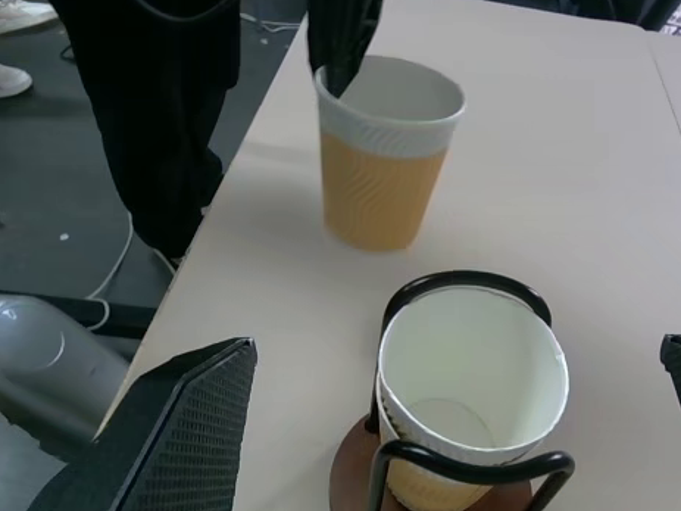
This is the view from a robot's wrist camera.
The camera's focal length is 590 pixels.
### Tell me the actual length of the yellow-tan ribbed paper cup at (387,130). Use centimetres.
10.8 cm

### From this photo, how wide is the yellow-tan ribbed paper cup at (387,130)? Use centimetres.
6.4 cm

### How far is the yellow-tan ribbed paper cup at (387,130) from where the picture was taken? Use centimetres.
27.0 cm

